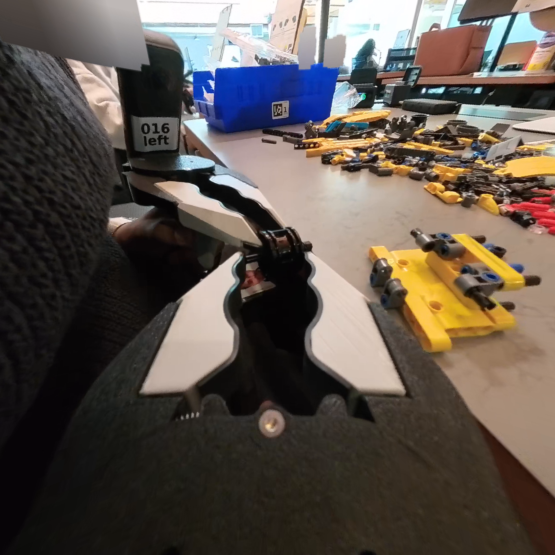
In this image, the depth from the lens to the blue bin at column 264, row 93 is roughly 47.2 cm.
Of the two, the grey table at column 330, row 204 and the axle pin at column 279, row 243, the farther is the grey table.
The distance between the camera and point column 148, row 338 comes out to 7.8 cm.
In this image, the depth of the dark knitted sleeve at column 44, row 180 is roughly 6.4 cm.
